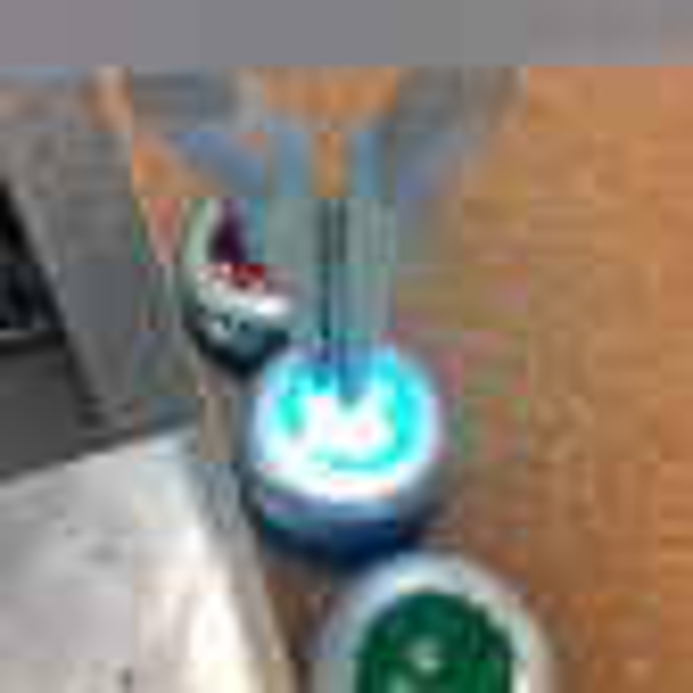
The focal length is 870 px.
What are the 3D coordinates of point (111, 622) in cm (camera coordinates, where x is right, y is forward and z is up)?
(-19.0, 68.5, -21.6)

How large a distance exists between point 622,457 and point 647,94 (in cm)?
19.2

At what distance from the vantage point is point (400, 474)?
0.856 feet

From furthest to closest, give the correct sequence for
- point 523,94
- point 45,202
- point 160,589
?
1. point 45,202
2. point 160,589
3. point 523,94

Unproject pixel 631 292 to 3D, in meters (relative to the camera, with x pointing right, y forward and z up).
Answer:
(0.110, 0.347, 0.022)

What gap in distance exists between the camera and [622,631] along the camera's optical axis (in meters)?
0.276

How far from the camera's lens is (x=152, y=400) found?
1653mm

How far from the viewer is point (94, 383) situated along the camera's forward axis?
1540 mm

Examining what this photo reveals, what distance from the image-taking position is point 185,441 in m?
0.772

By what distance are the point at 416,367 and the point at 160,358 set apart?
1336 millimetres

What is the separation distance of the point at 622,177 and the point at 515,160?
0.047 metres

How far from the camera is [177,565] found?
0.713 meters

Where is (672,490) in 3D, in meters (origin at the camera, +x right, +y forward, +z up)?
(0.110, 0.302, -0.050)

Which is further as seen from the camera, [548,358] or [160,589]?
[160,589]

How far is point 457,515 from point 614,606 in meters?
0.057

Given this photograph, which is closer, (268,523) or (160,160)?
(268,523)

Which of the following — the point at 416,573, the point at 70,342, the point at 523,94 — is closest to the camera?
the point at 416,573

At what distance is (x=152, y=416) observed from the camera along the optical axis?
1.692m

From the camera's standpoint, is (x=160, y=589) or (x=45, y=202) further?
(x=45, y=202)

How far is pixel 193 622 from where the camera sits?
0.688 m

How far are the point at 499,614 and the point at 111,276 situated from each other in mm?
1204

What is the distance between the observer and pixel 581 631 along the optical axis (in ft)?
0.906

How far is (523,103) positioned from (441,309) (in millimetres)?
126
